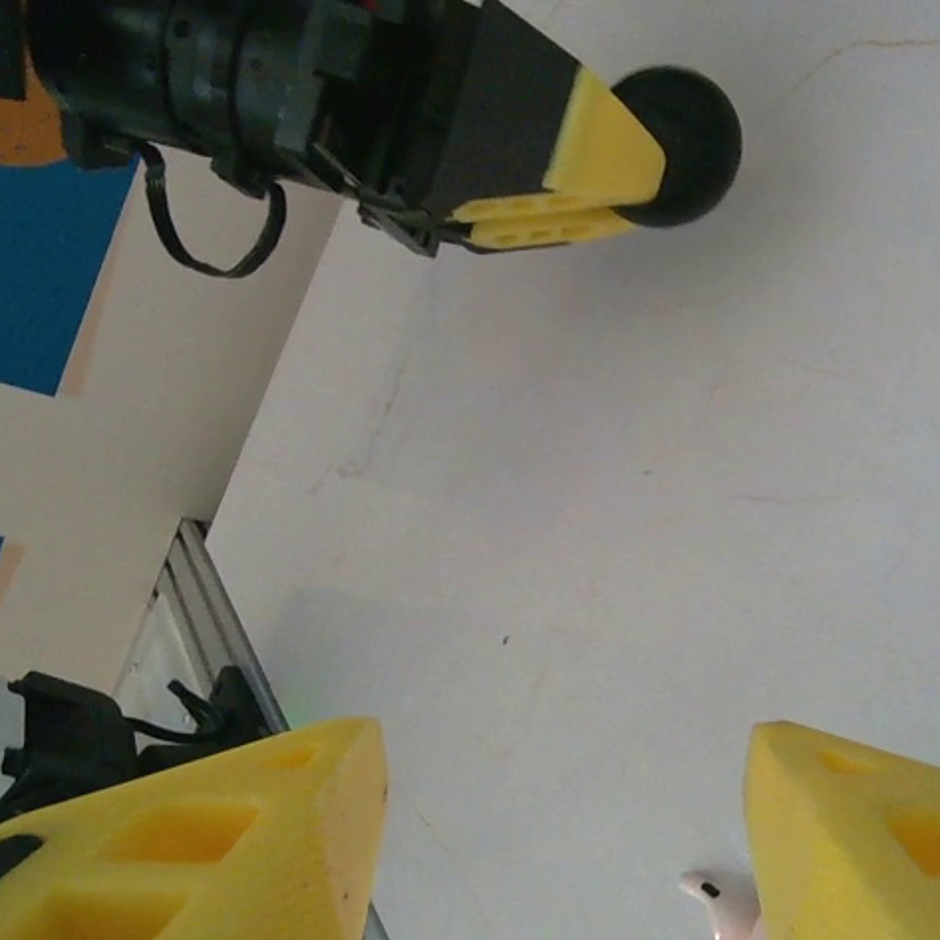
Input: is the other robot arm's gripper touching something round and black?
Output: yes, its yellow fingers are at a round black object.
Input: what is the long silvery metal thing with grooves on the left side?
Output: it looks like a metal rail, probably an aluminum extrusion along the table's edge.
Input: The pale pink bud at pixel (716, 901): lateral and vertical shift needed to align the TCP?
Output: 4.7 cm right / 14.9 cm down
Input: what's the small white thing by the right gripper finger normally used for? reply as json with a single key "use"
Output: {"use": "listening to audio"}
